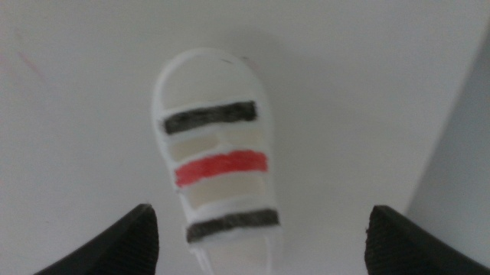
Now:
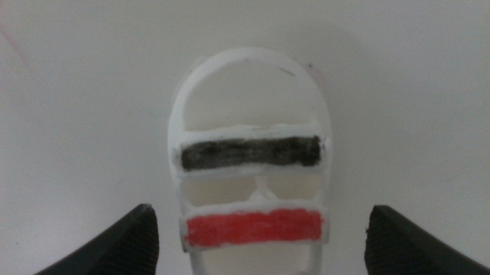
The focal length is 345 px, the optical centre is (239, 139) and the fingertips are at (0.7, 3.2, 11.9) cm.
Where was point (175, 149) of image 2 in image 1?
[159, 120]
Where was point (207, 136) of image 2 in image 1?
[179, 109]
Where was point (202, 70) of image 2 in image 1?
[169, 68]
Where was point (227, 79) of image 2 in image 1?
[185, 73]
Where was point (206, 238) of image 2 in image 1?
[189, 179]
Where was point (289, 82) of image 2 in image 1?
[229, 68]
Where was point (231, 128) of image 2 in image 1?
[195, 103]
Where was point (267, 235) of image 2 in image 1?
[228, 167]
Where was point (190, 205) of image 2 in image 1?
[175, 161]
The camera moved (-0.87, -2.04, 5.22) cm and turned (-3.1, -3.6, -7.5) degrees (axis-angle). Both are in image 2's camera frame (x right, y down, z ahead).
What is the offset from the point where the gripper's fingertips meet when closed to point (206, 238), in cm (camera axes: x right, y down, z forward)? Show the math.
Same point in image 1: (189, 179)
Lens distortion: small
Corrected for the turn = (189, 179) rotated by (3.1, 3.6, 7.5) degrees = (208, 155)
Parallax in y = 155 - 238 = -83 px
Pixels from centre = 155 - 139 = 16 px
Depth = (focal length * move down - pixels from centre * move ahead) / parallax = (345 * (-2.04) - 16 * 5.22) / (-83) = (-703.8 - 83.52) / (-83) = -787.32 / (-83) = 9.5 cm
Right of the camera = (x - centre x) * depth / focal length = (206 - 239) * 9.5 / 345 = -0.9 cm
Down from the camera = (y - centre y) * depth / focal length = (238 - 139) * 9.5 / 345 = 2.7 cm
From the fingertips = (right, down, depth) - fingertips = (-0.9, 2.7, 9.5) - (0.7, 3.2, 11.9) = (-1.6, -0.5, -2.4) cm
Between the fingers? maybe
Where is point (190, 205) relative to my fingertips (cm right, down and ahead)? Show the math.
Same point in image 1: (175, 161)
Lens distortion: small
Corrected for the turn = (175, 161) rotated by (3.1, 3.6, 7.5) degrees = (196, 135)
Parallax in y = 135 - 205 = -70 px
Pixels from centre = 135 - 139 = -4 px
Depth = (focal length * move down - pixels from centre * move ahead) / parallax = (345 * (-2.04) - (-4) * 5.22) / (-70) = (-703.8 - (-20.88)) / (-70) = -682.92 / (-70) = 9.8 cm
Right of the camera = (x - centre x) * depth / focal length = (190 - 239) * 9.8 / 345 = -1.4 cm
Down from the camera = (y - centre y) * depth / focal length = (205 - 139) * 9.8 / 345 = 1.9 cm
From the fingertips = (right, down, depth) - fingertips = (-1.4, 1.9, 9.8) - (0.7, 3.2, 11.9) = (-2.1, -1.3, -2.1) cm
Between the fingers? no
